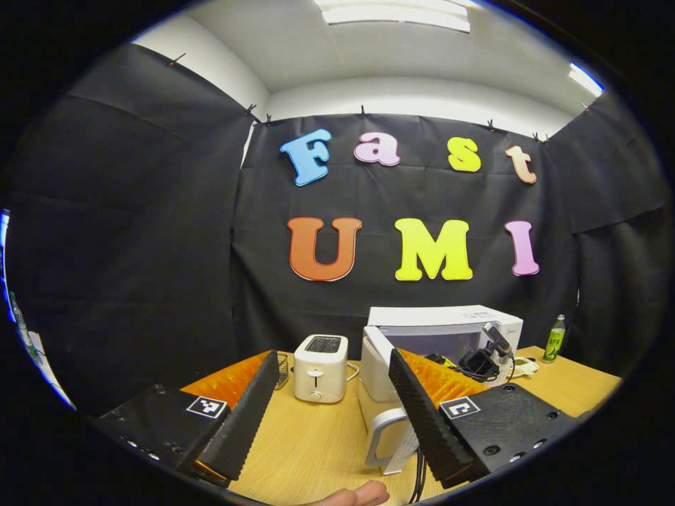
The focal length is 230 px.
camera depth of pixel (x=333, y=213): 99.1 centimeters
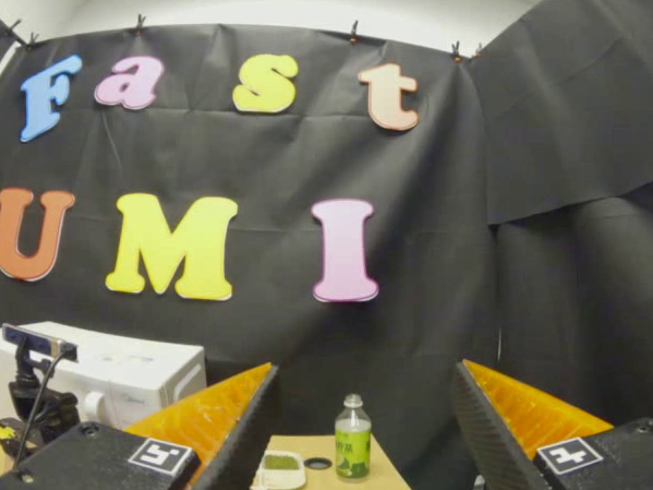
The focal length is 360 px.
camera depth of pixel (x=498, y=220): 96.1 centimeters
